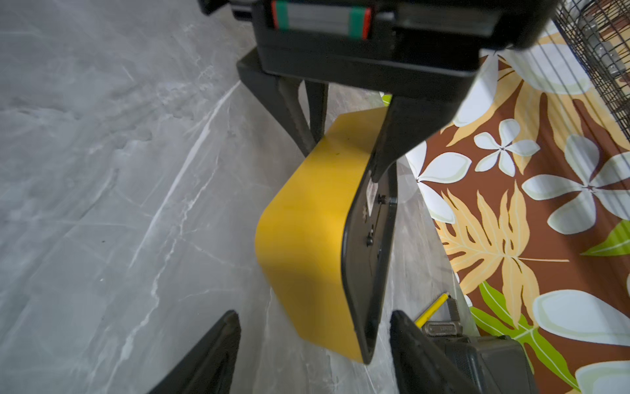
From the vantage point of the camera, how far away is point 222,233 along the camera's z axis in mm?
182

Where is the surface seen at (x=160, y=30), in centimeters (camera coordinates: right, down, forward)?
(-14.6, -14.7, 21.1)

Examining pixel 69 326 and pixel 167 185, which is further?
pixel 167 185

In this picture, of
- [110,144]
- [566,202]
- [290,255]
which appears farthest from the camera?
[566,202]

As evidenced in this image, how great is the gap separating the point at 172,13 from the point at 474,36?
28.5 cm

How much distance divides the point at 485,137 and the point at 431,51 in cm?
49.6

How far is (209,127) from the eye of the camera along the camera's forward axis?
20.8 centimetres

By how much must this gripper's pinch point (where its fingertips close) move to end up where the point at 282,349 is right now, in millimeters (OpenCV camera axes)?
(-26, 66, 85)

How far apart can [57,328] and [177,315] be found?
53mm

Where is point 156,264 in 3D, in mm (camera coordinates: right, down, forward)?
(-104, 42, 147)

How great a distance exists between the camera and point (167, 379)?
6.0 cm

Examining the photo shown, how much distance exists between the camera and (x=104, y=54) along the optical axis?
0.171 m

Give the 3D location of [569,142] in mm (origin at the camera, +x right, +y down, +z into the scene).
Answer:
(425, -84, 366)

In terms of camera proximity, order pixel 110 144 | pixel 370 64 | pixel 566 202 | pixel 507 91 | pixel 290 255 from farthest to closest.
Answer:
pixel 507 91 → pixel 566 202 → pixel 110 144 → pixel 290 255 → pixel 370 64

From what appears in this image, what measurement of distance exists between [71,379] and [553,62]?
0.656m

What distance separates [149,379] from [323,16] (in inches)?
7.30

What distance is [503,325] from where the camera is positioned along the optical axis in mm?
444

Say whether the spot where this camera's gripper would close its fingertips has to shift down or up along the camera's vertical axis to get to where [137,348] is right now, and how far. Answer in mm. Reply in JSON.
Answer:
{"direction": "down", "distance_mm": 31}

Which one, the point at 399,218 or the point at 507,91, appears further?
the point at 507,91

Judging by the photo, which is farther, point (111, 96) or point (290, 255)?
point (111, 96)

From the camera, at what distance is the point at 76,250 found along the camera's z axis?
0.412ft

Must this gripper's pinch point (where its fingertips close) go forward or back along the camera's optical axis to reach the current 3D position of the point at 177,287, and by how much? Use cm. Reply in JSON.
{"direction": "forward", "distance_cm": 5.4}

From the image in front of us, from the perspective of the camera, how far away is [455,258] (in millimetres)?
495

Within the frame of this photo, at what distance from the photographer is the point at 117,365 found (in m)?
0.121

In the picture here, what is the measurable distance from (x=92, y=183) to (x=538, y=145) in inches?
23.63

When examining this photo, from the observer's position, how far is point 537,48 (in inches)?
15.10

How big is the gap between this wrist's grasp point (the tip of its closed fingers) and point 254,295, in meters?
0.102
